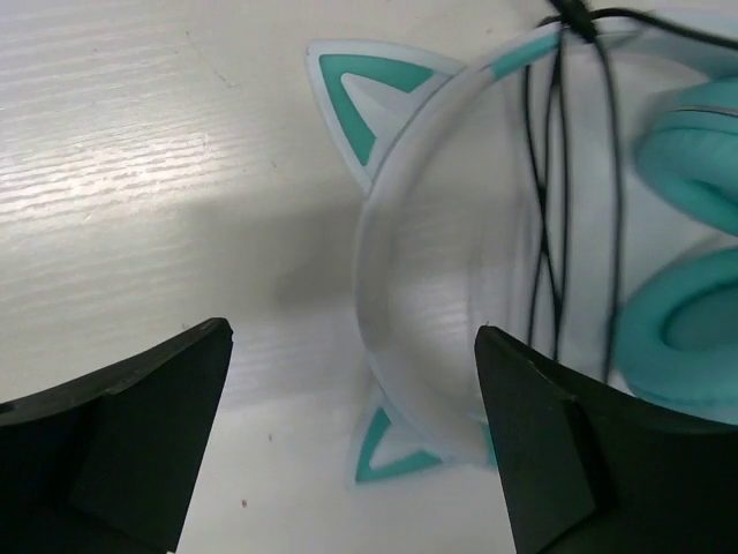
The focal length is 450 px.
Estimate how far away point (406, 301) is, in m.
0.192
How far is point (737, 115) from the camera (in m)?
0.146
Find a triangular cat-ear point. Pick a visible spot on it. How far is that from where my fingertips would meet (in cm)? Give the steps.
Where the fingertips would meet: pixel (350, 331), depth: about 14.9 cm
Triangular cat-ear point: pixel (370, 83), depth: about 16.6 cm
Ahead = object depth - fingertip depth = 16.6 - 14.9 = 1.7 cm
Right of the fingertips: about 0.7 cm
Down from the fingertips: about -8.9 cm
Total distance = sqrt(ahead^2 + right^2 + down^2) = sqrt(1.7^2 + 0.7^2 + (-8.9)^2) = 9.1 cm
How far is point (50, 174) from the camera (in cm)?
15.5
